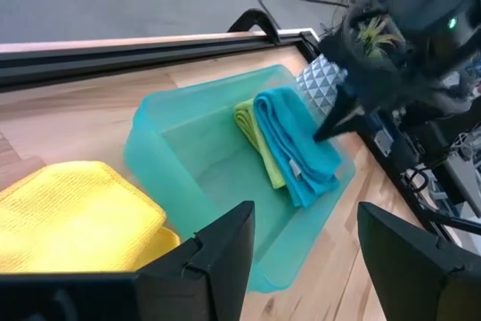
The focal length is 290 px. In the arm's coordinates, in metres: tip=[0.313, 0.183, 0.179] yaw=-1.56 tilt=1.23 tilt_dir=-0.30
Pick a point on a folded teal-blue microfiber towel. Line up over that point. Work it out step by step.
Folded teal-blue microfiber towel: at (296, 144)
Where the gripper would land: (135, 315)
Gap right in the picture ≈ 0.107 m
Gap up in the picture ≈ 0.207 m
Picture right, in the arm's axes = (cos(yaw), sin(yaw)) = (cos(-1.56), sin(-1.56)) = (0.011, -1.000)
Picture up, in the arm's axes = (-sin(yaw), cos(yaw)) = (1.000, 0.011)
Move = gap right * picture right + gap up * picture up = 0.107 * (0.011, -1.000) + 0.207 * (1.000, 0.011) = (0.208, -0.105) m
Goal = tip + move = (0.313, 0.183) + (0.208, -0.105) = (0.521, 0.078) m
Distance to move = sqrt(0.208^2 + (-0.105)^2) = 0.233 m
Lined up before the move (within 0.02 m)? 0.233 >= 0.02, so no
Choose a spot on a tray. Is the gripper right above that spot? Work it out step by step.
Tray: at (202, 147)
Where the gripper would land: (135, 315)
Gap right in the picture ≈ 0.009 m
Gap up in the picture ≈ 0.170 m
Picture right, in the arm's axes = (cos(yaw), sin(yaw)) = (cos(-1.56), sin(-1.56)) = (0.011, -1.000)
Picture up, in the arm's axes = (-sin(yaw), cos(yaw)) = (1.000, 0.011)
Move = gap right * picture right + gap up * picture up = 0.009 * (0.011, -1.000) + 0.170 * (1.000, 0.011) = (0.170, -0.007) m
Goal = tip + move = (0.313, 0.183) + (0.170, -0.007) = (0.483, 0.176) m
Distance to move = sqrt(0.170^2 + (-0.007)^2) = 0.170 m
Lined up (within 0.02 m)? 0.170 >= 0.02, so no
